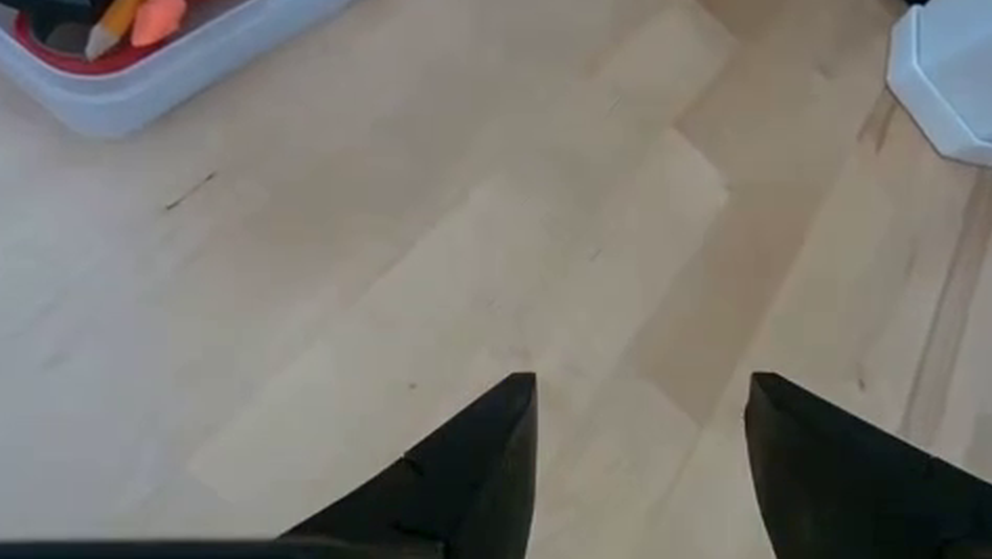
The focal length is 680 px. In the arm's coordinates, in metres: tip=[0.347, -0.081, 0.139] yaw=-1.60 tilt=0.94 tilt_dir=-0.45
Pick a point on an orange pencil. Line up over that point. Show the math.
Orange pencil: pixel (111, 28)
Where the gripper would land: (382, 532)
Error right in the image ≈ -0.119 m
Error up in the image ≈ 0.150 m
Image right, in the arm's axes = (cos(yaw), sin(yaw)) = (cos(-1.60), sin(-1.60)) = (-0.029, -1.000)
Image up, in the arm's axes = (-sin(yaw), cos(yaw)) = (1.000, -0.029)
Move = error right × image right + error up × image up = -0.119 × (-0.029, -1.000) + 0.150 × (1.000, -0.029) = (0.153, 0.115) m
Target = tip + move = (0.347, -0.081) + (0.153, 0.115) = (0.500, 0.034) m
Length of the move = √(0.153² + 0.115²) = 0.191 m
Lined up to begin with (within 0.02 m)? 0.191 ≥ 0.02, so no
